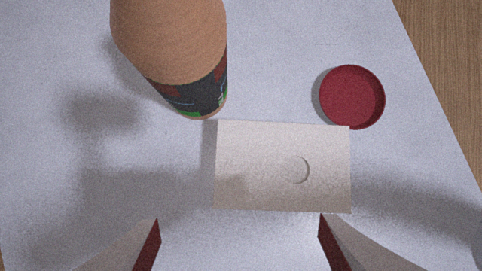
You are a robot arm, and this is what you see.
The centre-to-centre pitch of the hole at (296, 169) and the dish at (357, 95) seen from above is 98 mm.
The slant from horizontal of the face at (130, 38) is 62°.
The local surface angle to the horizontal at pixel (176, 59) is 62°.
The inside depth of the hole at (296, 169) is 4 mm.
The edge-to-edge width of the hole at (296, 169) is 23 mm.
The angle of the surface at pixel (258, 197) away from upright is 90°.
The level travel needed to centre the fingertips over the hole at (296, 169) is 55 mm.
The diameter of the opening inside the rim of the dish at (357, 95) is 64 mm.
